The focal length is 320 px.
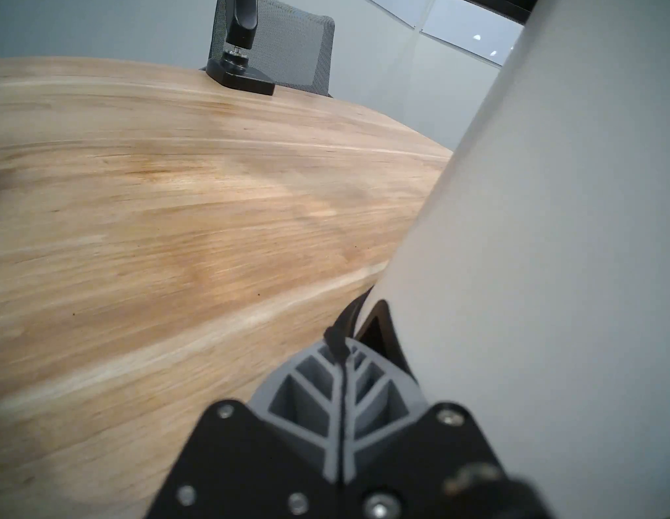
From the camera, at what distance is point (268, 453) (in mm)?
62

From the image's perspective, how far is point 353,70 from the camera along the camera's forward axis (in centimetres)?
230.4

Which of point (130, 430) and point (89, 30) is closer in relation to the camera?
point (130, 430)

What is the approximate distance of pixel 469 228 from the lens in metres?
0.083

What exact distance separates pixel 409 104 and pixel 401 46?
0.471m

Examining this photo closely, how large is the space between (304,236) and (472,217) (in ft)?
0.472

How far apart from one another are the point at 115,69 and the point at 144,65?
7.0cm

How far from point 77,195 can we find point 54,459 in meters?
0.144

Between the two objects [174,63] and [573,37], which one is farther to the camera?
[174,63]

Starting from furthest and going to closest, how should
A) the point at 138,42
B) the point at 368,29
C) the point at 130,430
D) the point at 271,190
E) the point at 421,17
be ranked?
the point at 421,17 > the point at 368,29 > the point at 138,42 > the point at 271,190 > the point at 130,430

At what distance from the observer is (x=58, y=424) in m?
0.080

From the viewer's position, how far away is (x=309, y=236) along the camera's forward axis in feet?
0.717

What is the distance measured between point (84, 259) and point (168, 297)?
4.4cm

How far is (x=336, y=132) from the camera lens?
491 millimetres

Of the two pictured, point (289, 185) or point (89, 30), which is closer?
point (289, 185)

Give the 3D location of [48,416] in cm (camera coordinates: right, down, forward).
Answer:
(-8.8, 4.8, 8.0)

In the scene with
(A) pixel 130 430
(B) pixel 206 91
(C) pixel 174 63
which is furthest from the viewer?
(C) pixel 174 63

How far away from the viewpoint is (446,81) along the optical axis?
8.005 ft

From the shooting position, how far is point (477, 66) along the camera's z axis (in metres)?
2.264

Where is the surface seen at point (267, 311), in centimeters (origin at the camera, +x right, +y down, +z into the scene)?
(-3.2, 2.5, 15.1)

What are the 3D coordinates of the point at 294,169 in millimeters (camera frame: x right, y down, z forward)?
(-39, -87, 306)

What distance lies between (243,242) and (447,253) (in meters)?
0.130

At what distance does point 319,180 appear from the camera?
1.007 feet
